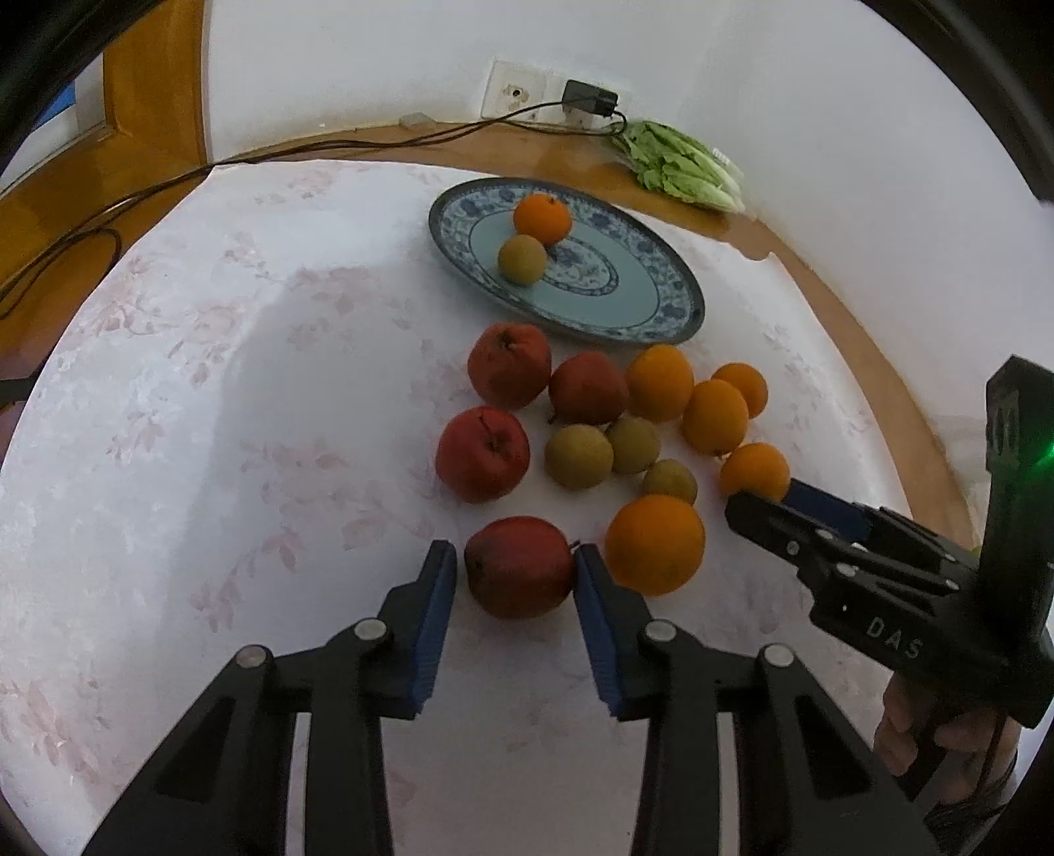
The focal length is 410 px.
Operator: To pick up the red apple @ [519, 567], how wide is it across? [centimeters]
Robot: 3.0 cm
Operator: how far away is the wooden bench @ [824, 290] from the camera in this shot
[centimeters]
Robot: 44.2 cm
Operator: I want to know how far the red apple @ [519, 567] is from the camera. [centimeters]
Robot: 10.3 cm
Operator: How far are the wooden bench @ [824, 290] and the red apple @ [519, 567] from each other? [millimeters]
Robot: 644 mm
